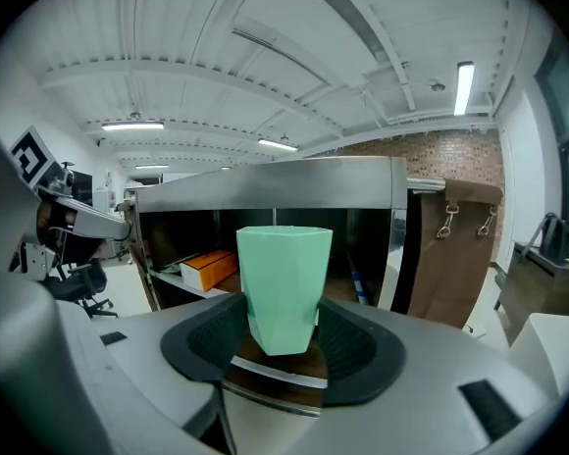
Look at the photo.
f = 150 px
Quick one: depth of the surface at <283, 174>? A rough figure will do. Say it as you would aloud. two hundred thirty-one millimetres
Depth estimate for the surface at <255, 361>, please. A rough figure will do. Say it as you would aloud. four hundred fourteen millimetres
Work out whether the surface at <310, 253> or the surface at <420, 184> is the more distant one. the surface at <420, 184>
